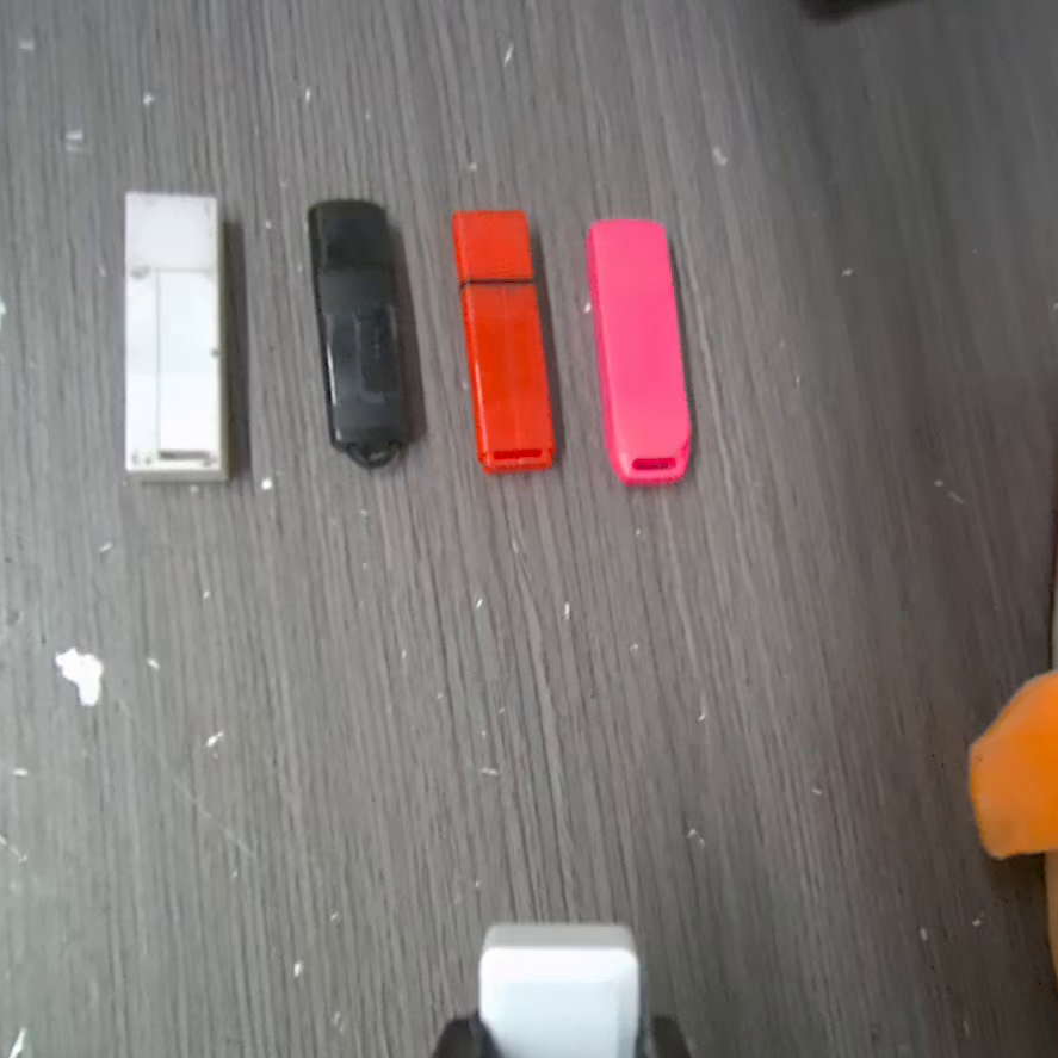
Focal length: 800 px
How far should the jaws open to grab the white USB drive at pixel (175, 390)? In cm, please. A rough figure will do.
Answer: The real width of the white USB drive at pixel (175, 390) is roughly 2 cm.
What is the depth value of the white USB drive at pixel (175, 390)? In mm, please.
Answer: The white USB drive at pixel (175, 390) lies at roughly 161 mm from the camera.
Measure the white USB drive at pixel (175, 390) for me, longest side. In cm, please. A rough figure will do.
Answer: The maximum extent of the white USB drive at pixel (175, 390) is roughly 6 cm.
